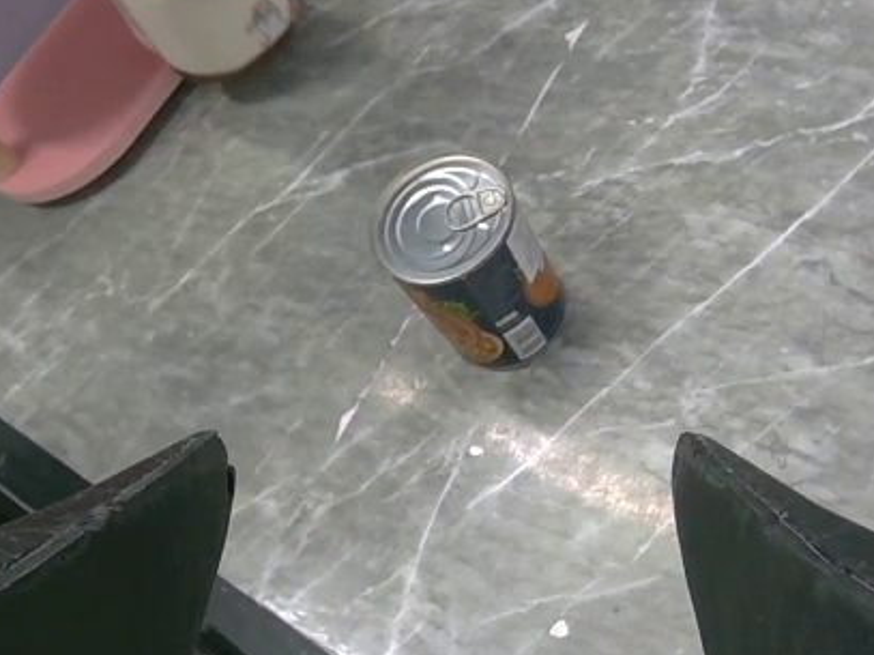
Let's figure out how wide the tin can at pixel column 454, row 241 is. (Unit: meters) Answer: Just about 0.07 m.
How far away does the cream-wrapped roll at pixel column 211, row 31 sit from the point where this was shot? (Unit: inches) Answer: Close to 23 in.
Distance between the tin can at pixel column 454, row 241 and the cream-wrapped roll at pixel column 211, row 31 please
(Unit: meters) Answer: 0.30 m
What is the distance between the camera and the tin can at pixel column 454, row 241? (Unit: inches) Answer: It's 16 in away.
